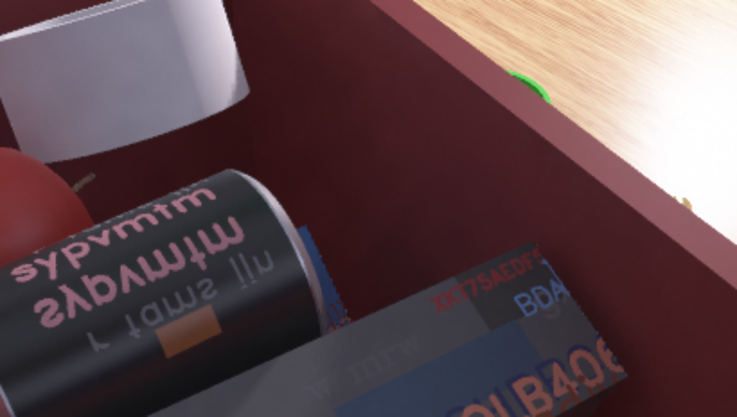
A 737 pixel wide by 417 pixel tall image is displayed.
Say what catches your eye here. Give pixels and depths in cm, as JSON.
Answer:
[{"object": "can", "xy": [133, 315], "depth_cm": 34.9}]

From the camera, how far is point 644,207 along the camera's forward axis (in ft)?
1.175

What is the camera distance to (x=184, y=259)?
35.9 cm

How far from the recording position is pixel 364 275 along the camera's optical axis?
58.0cm

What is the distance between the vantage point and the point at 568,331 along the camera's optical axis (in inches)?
15.33

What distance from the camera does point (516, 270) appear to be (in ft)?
1.308

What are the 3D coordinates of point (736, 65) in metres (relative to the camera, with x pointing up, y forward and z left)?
(0.099, 0.790, -0.256)

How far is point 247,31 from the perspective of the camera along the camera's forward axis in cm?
58.3

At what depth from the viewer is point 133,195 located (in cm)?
61.8

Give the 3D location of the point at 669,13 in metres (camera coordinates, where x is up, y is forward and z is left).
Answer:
(0.144, 0.842, -0.223)

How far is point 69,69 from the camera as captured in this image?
420 millimetres
